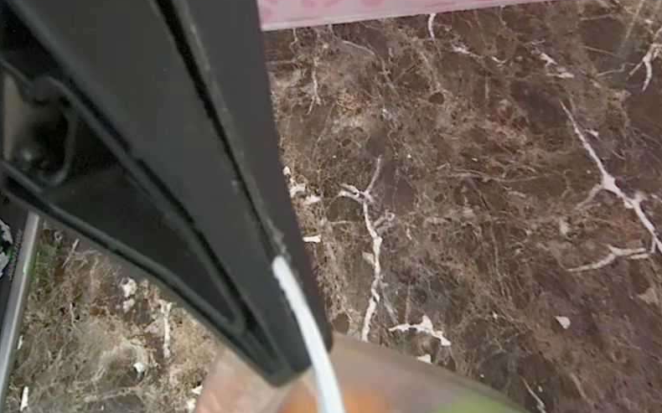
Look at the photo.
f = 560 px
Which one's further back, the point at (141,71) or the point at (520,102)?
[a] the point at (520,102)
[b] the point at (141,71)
[a] the point at (520,102)
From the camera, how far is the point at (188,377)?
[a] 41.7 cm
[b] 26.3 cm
[a] 41.7 cm
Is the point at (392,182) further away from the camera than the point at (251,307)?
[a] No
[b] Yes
[b] Yes
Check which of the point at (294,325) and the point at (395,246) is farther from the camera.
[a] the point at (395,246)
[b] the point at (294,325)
[a] the point at (395,246)
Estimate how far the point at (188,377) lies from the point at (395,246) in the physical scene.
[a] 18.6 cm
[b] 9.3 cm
[a] 18.6 cm
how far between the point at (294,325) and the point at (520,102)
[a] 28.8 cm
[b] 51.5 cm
[b] 51.5 cm
